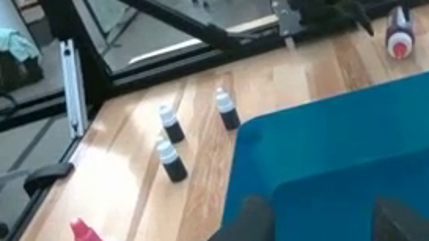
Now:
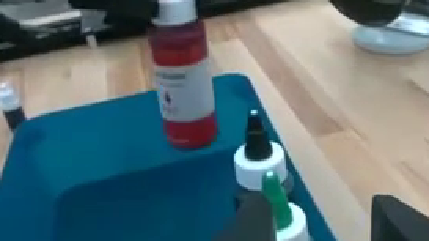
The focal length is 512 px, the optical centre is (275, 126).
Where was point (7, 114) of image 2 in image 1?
[223, 115]
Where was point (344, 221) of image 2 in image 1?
out of view
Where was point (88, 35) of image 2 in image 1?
[287, 38]
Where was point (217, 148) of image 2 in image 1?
[425, 146]
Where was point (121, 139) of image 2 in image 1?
[329, 137]
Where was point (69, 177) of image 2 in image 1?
[282, 173]
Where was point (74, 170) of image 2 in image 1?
[287, 167]
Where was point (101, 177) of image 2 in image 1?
[310, 173]
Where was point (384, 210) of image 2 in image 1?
on the gripper
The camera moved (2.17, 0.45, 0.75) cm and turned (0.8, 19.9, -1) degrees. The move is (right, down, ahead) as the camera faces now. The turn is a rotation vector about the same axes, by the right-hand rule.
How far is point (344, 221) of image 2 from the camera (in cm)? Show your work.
Match in image 1: out of view, so can't triangulate
Estimated depth ≈ 36.5 cm
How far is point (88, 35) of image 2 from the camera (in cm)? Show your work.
Match in image 1: (287, 38)
Lens distortion: small
Corrected for the turn = (287, 38) rotated by (-0.8, -19.9, 1) degrees = (105, 39)
Shift in x = 105 − 88 = 17 px
Pixels from centre = 105 − 275 = -170 px
Depth = (focal length × move right − pixels from centre × move ahead) ÷ shift = (512 × 2.17 − (-170) × 0.75) ÷ 17 = (1111.04 − (-127.5)) ÷ 17 = 1238.54 ÷ 17 = 72.9 cm
